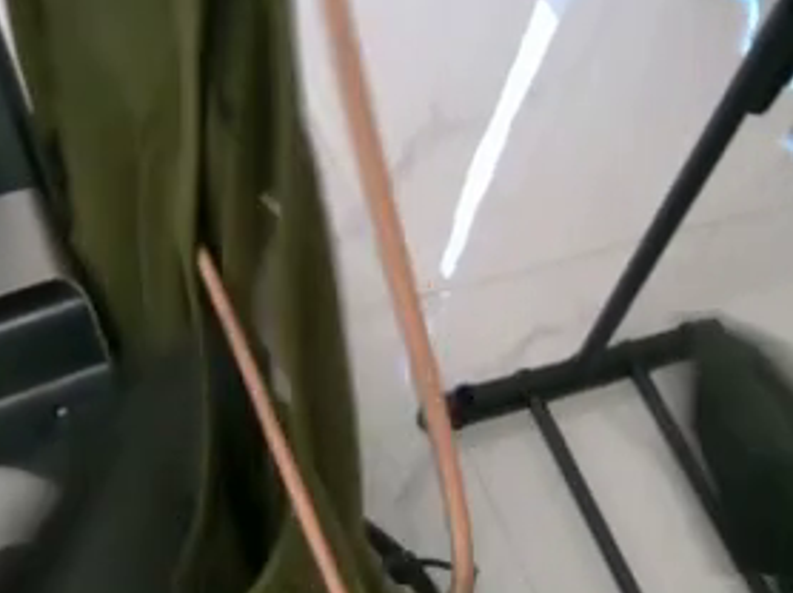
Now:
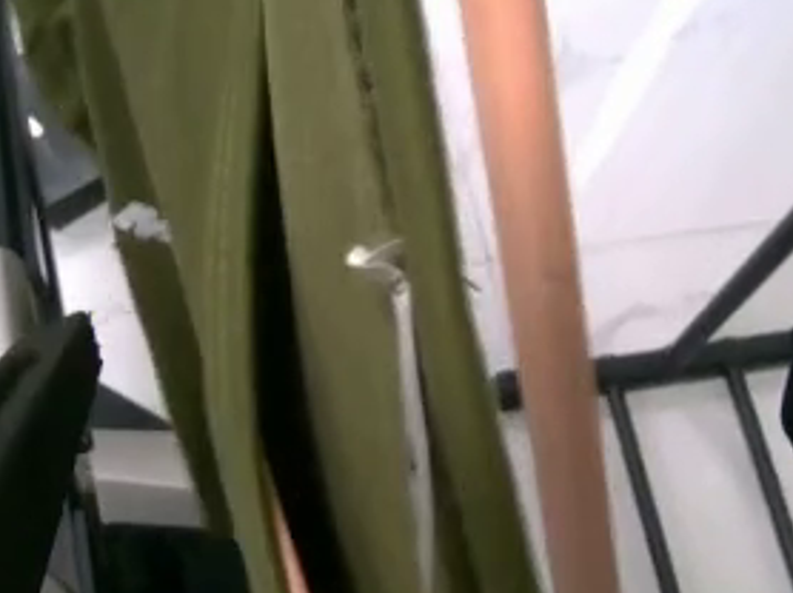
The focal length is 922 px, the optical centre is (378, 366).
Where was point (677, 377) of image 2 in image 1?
[590, 382]
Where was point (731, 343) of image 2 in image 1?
[629, 345]
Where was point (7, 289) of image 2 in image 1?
[37, 222]
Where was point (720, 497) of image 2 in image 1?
[648, 485]
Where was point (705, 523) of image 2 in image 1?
[640, 510]
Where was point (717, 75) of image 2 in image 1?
[570, 124]
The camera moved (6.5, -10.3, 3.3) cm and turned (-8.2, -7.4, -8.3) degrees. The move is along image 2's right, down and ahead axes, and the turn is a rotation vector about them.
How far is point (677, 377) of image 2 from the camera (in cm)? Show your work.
Same point in image 1: (590, 382)
Lens distortion: small
Corrected for the turn = (590, 382) rotated by (8.2, 7.4, 8.3) degrees = (726, 289)
Parallax in y = 289 - 377 = -88 px
Pixels from centre = 289 - 366 = -77 px
Depth = (focal length · move down - pixels from centre · move ahead) / parallax = (922 · (-10.3) - (-77) · 3.3) / (-88) = (-9496.6 - (-254.1)) / (-88) = -9242.5 / (-88) = 105.0 cm
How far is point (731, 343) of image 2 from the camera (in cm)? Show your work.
Same point in image 1: (629, 345)
Lens distortion: small
Corrected for the turn = (629, 345) rotated by (8.2, 7.4, 8.3) degrees = (776, 256)
Parallax in y = 256 - 343 = -87 px
Pixels from centre = 256 - 366 = -110 px
Depth = (focal length · move down - pixels from centre · move ahead) / parallax = (922 · (-10.3) - (-110) · 3.3) / (-87) = (-9496.6 - (-363)) / (-87) = -9133.6 / (-87) = 105.0 cm
